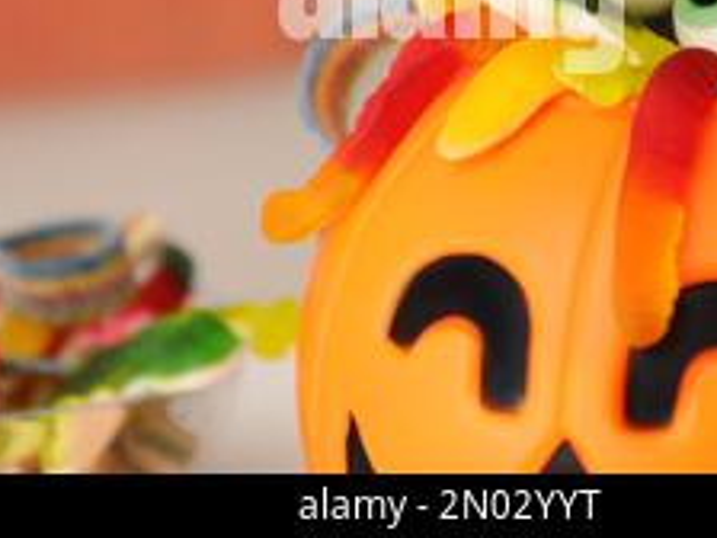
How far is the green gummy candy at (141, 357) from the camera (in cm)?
75.0
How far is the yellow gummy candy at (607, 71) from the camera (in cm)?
64.7
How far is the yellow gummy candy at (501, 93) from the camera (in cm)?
65.4
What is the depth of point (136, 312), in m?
0.79
